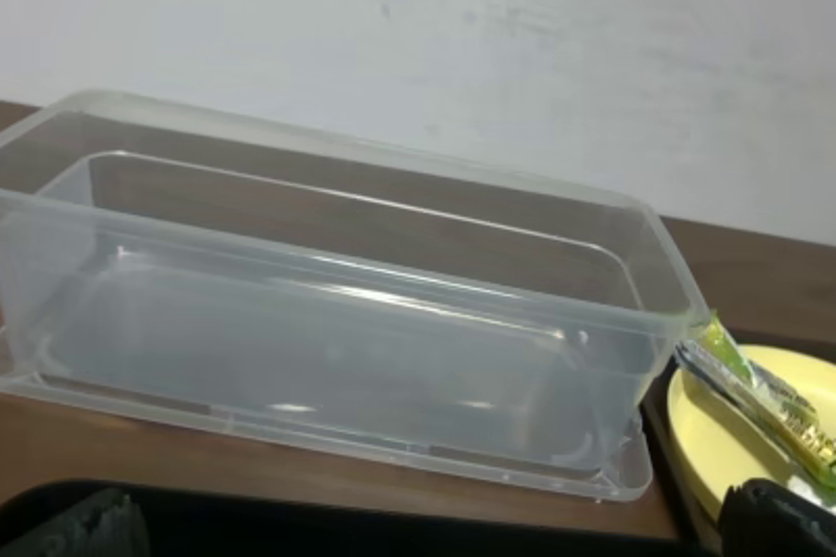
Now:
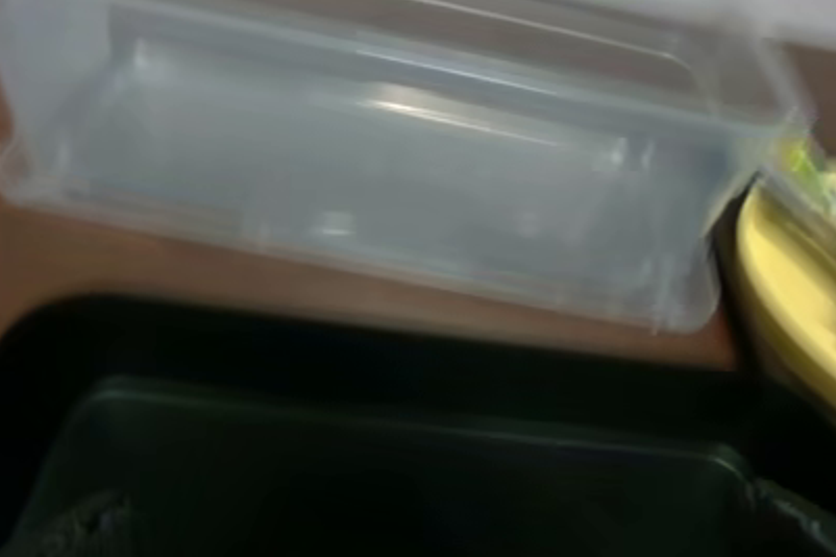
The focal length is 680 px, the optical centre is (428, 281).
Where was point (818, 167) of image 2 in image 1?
[736, 342]
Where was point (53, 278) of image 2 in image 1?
[25, 464]
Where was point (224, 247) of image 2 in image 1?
[192, 429]
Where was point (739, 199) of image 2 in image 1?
[664, 375]
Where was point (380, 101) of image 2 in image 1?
[341, 292]
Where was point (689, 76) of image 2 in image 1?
[613, 265]
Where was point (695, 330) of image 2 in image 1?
[635, 498]
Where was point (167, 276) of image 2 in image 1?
[136, 459]
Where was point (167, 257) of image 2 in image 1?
[137, 440]
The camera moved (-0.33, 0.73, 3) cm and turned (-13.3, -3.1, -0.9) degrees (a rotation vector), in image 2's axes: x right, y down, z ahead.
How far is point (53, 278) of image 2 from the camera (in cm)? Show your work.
In image 1: (25, 464)
Lens distortion: small
With the camera's turn undone = (25, 464) rotated by (13.3, 3.1, 0.9) degrees = (84, 293)
Shift in x = 84 - 53 = 31 px
Pixels from centre = 84 - 428 = -344 px
Depth = (focal length · move right - pixels from centre · move ahead) / shift = (680 · (-0.33) - (-344) · 3) / 31 = (-224.4 - (-1032)) / 31 = 807.6 / 31 = 26.1 cm
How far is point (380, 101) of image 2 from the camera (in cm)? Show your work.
In image 1: (341, 292)
Lens distortion: small
With the camera's turn undone = (341, 292) rotated by (13.3, 3.1, 0.9) degrees = (378, 131)
Shift in y = 131 - 101 = 30 px
Pixels from centre = 131 - 281 = -150 px
Depth = (focal length · move down - pixels from centre · move ahead) / shift = (680 · 0.73 - (-150) · 3) / 30 = (496.4 - (-450)) / 30 = 946.4 / 30 = 31.5 cm
